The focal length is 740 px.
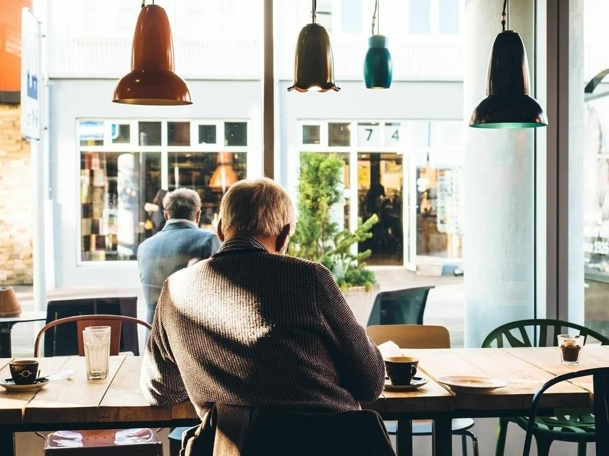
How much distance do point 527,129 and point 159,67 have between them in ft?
8.18

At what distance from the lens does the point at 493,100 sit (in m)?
2.72

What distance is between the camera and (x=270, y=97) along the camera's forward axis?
14.0 ft

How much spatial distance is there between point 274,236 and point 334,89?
0.95m

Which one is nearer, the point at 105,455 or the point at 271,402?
the point at 271,402

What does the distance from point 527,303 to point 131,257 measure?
7.70 ft

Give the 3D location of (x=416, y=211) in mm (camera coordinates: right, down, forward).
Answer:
(697, -100, 4578)

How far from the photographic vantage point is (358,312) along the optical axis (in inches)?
177

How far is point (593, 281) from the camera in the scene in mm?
4336

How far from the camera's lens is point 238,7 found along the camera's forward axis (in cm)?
434

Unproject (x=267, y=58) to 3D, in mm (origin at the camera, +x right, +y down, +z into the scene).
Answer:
(-212, -973, 4227)

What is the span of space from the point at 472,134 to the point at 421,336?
1.54 meters

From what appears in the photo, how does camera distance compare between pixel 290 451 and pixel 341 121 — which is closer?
pixel 290 451

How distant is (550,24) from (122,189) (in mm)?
2636

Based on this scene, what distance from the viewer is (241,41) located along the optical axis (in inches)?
171

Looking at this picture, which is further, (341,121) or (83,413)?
(341,121)

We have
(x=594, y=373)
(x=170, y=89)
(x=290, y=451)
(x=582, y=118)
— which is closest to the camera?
(x=290, y=451)

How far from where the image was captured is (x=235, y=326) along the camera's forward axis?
181cm

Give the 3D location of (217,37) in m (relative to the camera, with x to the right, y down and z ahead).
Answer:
(-0.51, -1.13, 4.36)

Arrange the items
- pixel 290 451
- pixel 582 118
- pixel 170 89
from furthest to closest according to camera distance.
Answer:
pixel 582 118
pixel 170 89
pixel 290 451

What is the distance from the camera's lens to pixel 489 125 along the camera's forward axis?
300 cm

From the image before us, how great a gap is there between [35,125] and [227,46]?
3.94ft

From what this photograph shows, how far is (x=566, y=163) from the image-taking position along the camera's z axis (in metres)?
4.22
